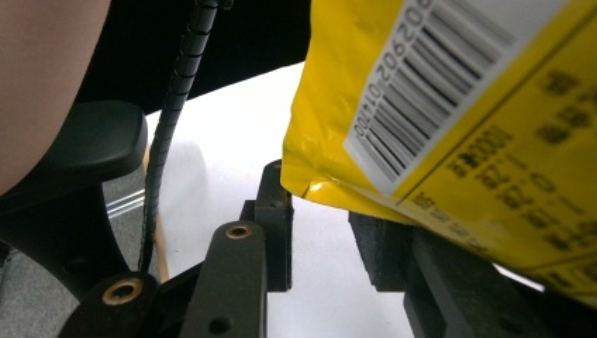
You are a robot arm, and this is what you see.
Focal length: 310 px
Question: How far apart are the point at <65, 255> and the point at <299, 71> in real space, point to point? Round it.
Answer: 31 cm

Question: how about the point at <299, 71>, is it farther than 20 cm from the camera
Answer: yes

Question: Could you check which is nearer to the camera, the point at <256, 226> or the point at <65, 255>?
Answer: the point at <256, 226>

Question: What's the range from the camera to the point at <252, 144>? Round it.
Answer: 30 cm

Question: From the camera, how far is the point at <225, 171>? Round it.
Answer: 28 cm

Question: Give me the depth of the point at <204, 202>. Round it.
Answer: 26 cm

